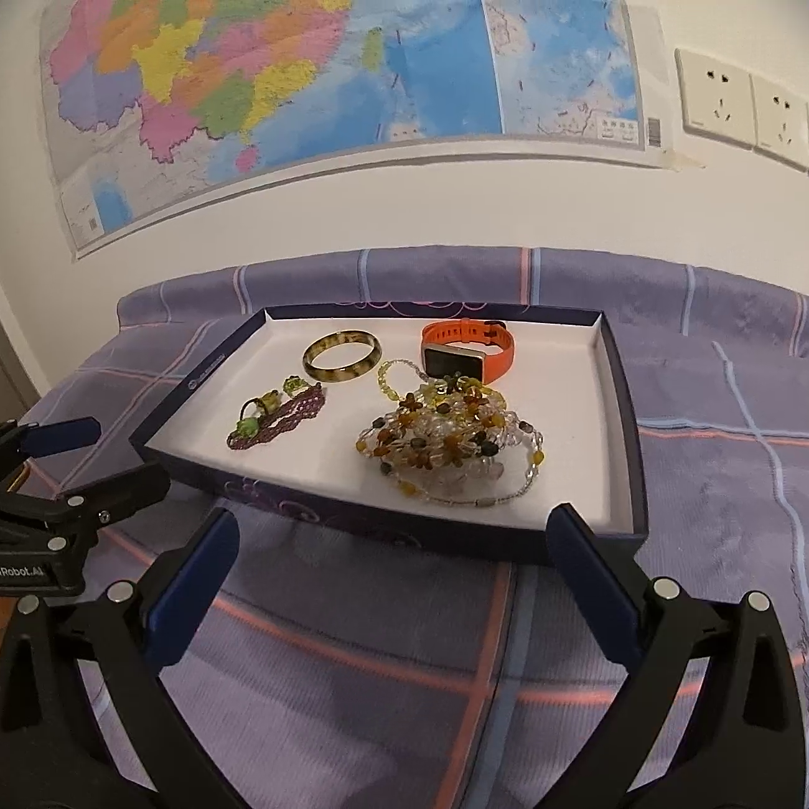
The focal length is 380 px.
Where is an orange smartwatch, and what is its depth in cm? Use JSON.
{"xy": [442, 361], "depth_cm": 24.9}
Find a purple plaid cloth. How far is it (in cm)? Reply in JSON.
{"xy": [351, 673], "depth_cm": 12.5}
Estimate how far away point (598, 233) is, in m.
0.302
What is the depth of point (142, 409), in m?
0.298
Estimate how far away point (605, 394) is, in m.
0.218
